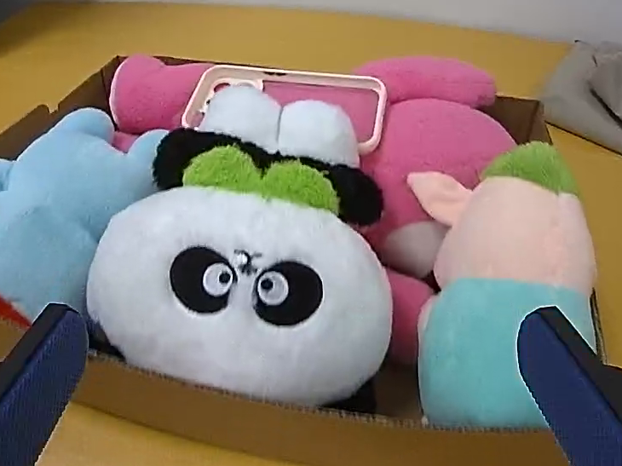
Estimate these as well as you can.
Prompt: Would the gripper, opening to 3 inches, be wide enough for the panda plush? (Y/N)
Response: N

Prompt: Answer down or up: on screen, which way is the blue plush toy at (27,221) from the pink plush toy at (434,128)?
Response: Down

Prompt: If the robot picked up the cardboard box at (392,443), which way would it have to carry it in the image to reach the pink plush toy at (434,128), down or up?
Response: Up

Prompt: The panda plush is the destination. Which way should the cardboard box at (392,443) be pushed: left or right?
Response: Left

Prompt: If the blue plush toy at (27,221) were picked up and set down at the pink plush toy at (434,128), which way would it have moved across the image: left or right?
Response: Right

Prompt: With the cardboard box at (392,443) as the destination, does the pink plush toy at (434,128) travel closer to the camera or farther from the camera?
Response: Closer

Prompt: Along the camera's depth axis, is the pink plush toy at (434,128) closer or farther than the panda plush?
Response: Farther

